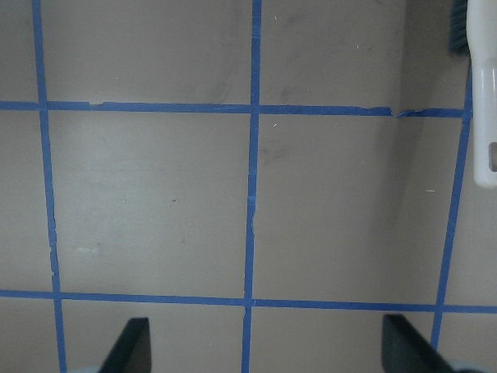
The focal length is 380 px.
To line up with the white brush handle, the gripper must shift right.
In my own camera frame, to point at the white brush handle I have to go up.
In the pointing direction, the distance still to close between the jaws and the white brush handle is 21.1 cm.
